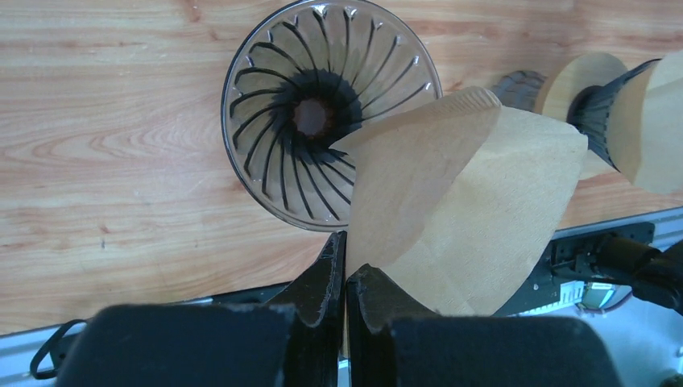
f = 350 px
Q1. Which of the spot at pixel (127,107) and the spot at pixel (470,60) is the camera farther from? Answer in a sentence.
A1. The spot at pixel (470,60) is deeper.

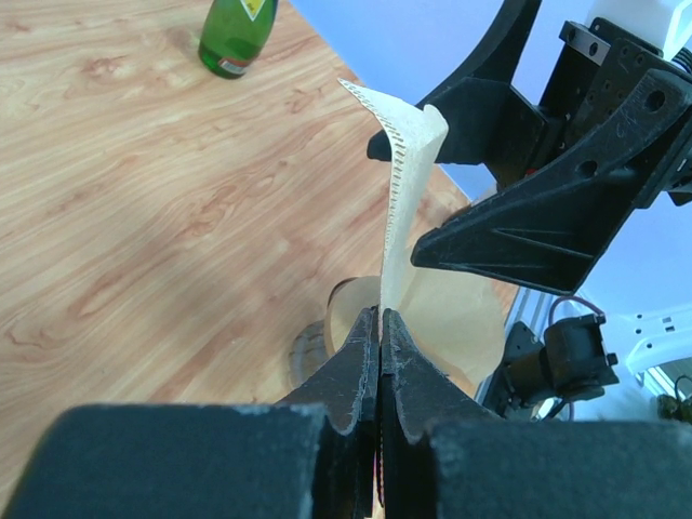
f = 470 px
Q2. Which of the spot at pixel (390,56) and the spot at pixel (307,170) is the camera farther from? Answer in a sentence.
A2. The spot at pixel (390,56) is deeper.

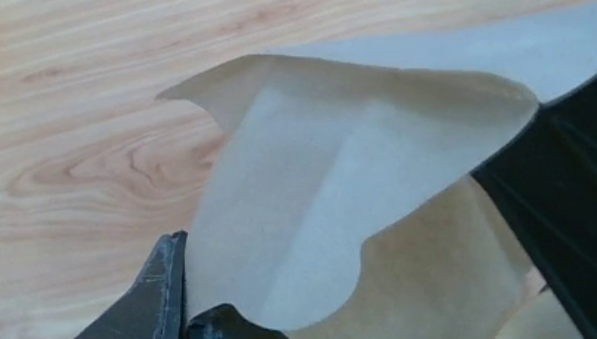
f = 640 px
Q3. Which of the spot at pixel (104,9) and the spot at pixel (237,79) is the camera farther from? Answer in a sentence.
A3. The spot at pixel (104,9) is deeper.

